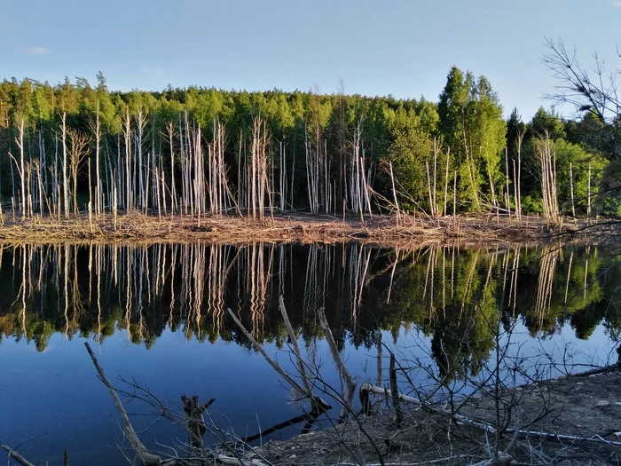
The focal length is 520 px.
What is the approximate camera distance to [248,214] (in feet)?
101

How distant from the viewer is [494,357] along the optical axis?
8.85 meters

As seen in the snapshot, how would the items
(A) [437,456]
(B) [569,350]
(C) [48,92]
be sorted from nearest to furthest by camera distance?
(A) [437,456] → (B) [569,350] → (C) [48,92]

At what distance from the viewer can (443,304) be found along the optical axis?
1320 cm

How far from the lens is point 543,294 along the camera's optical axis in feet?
48.6

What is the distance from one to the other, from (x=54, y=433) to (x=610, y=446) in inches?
233

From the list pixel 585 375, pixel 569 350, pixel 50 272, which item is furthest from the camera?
pixel 50 272

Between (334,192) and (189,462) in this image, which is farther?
(334,192)

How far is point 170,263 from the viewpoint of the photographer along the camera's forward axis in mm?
19656

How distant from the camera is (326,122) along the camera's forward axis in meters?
40.7

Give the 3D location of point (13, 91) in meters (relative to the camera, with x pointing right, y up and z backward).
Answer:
(-33.94, 16.13, -58.97)

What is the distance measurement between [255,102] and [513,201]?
25071 mm

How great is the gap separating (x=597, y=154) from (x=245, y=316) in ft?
27.8

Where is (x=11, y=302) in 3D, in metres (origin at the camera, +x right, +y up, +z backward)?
(-7.52, -1.74, -12.99)

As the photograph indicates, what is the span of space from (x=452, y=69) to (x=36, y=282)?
95.7 ft

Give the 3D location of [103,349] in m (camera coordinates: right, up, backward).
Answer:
(-3.93, -2.20, -9.77)

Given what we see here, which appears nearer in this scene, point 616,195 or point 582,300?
point 616,195

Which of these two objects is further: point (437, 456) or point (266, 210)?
point (266, 210)

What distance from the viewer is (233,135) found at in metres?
44.3

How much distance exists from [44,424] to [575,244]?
26080 mm

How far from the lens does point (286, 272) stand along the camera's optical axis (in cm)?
1806

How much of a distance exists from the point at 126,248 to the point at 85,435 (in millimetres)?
17796

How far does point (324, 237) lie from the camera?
93.1 feet
